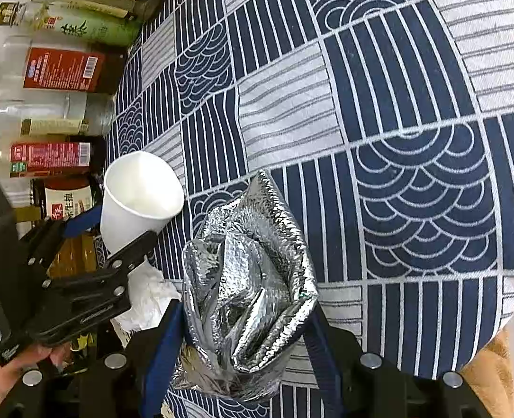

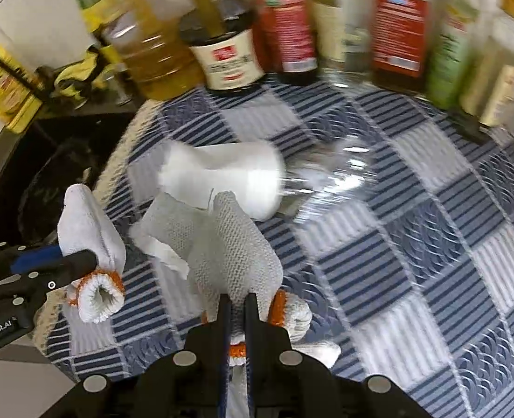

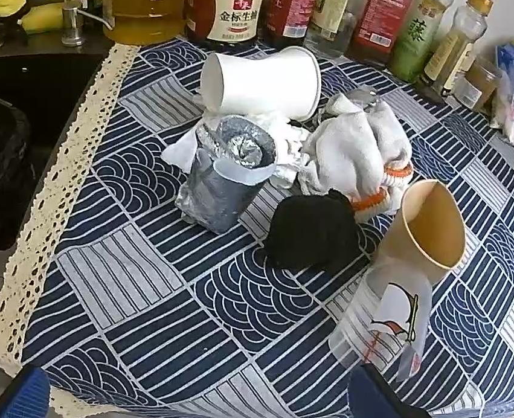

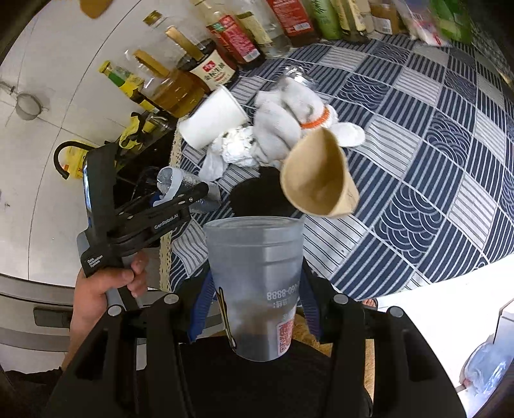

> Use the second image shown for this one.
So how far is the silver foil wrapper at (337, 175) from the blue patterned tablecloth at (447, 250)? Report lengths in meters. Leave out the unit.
0.137
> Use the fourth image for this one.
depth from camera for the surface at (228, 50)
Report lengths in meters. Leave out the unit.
0.309
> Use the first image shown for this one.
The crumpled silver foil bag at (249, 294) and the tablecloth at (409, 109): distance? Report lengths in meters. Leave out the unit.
0.118
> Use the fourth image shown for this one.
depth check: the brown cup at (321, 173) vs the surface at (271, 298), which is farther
brown cup at (321, 173)
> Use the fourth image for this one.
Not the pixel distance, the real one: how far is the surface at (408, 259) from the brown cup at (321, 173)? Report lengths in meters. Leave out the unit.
0.139
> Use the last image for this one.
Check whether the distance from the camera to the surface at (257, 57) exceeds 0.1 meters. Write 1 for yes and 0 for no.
1
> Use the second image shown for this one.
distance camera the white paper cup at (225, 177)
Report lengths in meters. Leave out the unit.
0.222
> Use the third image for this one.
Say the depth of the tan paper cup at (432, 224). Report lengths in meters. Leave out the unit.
0.286
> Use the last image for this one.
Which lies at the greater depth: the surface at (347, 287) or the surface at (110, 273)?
surface at (347, 287)
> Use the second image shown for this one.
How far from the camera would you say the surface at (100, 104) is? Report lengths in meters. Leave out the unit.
0.455
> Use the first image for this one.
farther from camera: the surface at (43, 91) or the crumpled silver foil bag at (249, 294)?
surface at (43, 91)
